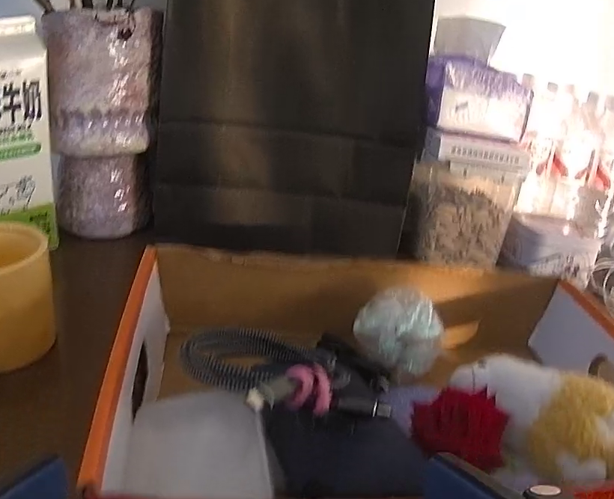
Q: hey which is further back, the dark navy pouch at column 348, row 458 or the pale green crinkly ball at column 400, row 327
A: pale green crinkly ball
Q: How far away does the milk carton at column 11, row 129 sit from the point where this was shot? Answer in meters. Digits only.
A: 0.456
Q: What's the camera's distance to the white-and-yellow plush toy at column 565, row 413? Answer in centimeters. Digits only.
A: 26.0
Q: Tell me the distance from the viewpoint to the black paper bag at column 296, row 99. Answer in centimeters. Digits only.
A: 53.2
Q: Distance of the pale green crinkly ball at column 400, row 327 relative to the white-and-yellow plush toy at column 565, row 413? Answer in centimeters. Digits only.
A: 12.9
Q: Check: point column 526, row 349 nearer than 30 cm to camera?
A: No
